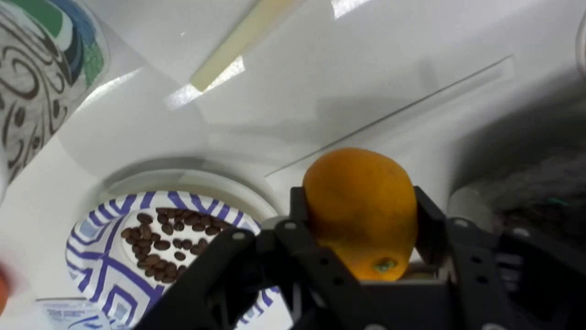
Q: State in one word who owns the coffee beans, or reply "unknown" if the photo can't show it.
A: unknown
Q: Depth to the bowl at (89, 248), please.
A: About 230 mm
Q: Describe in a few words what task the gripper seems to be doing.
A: picking and placing a fruit
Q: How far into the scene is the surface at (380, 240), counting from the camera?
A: About 134 mm
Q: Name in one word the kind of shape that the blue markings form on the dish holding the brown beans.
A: diamonds
